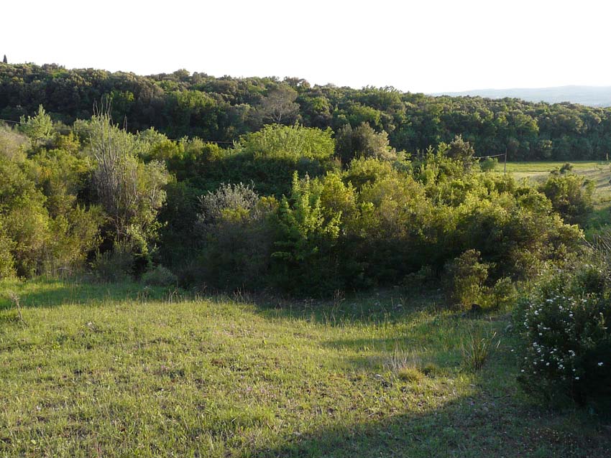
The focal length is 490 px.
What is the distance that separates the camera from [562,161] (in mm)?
40875

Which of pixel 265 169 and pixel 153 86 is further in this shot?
pixel 153 86

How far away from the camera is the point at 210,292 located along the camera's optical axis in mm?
13484

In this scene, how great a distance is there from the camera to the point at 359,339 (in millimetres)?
8938

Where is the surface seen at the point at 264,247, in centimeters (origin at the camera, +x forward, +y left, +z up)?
(1396, 118, -52)

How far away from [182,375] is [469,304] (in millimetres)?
7133

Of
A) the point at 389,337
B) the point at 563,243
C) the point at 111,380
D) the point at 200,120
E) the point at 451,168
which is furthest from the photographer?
the point at 200,120

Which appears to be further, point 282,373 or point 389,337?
point 389,337

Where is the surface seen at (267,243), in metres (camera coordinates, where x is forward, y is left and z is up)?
(14.02, 1.08, -0.42)

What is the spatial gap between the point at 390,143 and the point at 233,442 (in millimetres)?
34891

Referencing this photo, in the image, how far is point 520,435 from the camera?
4.84 metres

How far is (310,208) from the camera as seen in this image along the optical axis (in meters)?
13.8

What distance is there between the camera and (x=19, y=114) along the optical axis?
123 ft

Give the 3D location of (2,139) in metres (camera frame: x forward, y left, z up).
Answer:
(19.22, 11.93, 3.53)

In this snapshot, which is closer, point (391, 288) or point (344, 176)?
point (391, 288)

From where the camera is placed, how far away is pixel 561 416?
5156 mm

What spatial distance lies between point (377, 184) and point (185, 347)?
9835mm

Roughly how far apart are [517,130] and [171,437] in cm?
4304

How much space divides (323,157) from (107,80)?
29306 mm

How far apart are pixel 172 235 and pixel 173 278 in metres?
5.69

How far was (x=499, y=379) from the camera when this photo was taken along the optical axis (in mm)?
6504

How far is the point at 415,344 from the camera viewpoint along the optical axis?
871 centimetres

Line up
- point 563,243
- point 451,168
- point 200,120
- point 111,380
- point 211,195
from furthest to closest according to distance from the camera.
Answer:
point 200,120
point 451,168
point 211,195
point 563,243
point 111,380
